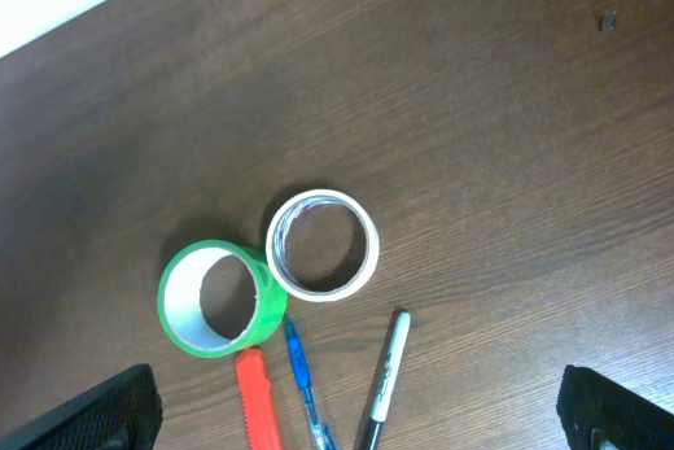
gripper line-up move for the blue pen @ x=319, y=429 = left: 1.4 in / down: 8.5 in
remaining end effector advance to the green tape roll @ x=189, y=331 = 7.9 in
the green tape roll @ x=189, y=331 L-R distance from jaws = left: 5.5 in
the blue pen @ x=319, y=429 distance from viewpoint = 13.3 in
